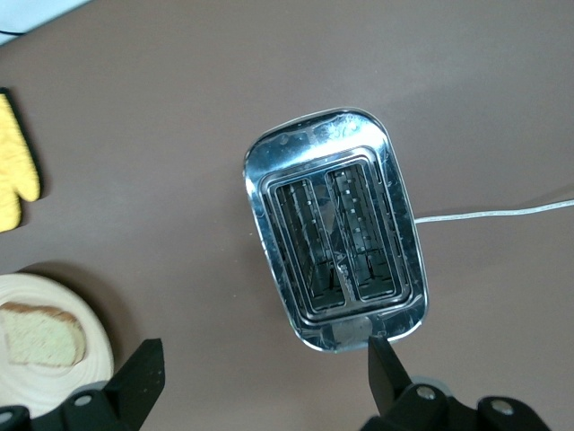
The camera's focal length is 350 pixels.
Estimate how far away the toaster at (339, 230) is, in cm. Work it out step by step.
Real span ≈ 15.4 cm
Endpoints: (264, 252), (411, 210)
Apparent span = √((411 - 264)² + (252 - 210)²) = 153 px
Distance from the camera = focal length × real span / apparent span = 350 × 15.4 / 153 = 35.2 cm
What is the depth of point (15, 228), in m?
0.606
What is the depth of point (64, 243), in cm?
60.2
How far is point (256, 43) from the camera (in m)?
0.496
